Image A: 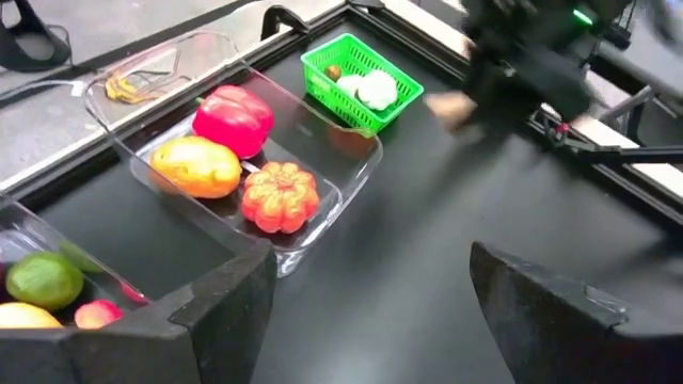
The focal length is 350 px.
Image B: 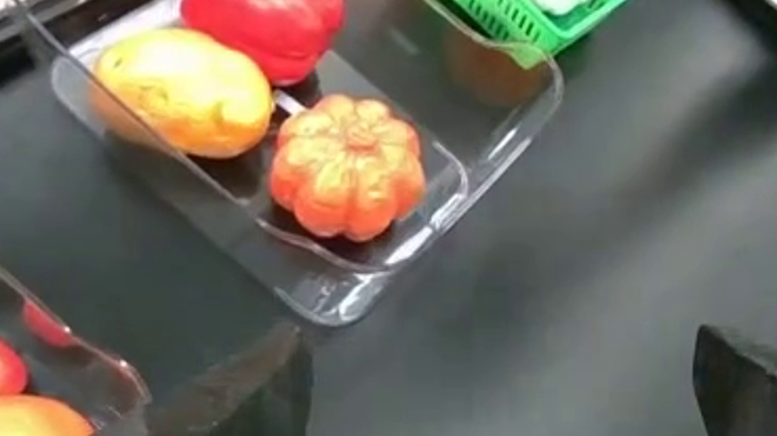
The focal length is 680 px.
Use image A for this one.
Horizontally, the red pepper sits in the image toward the left.
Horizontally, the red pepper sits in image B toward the left.
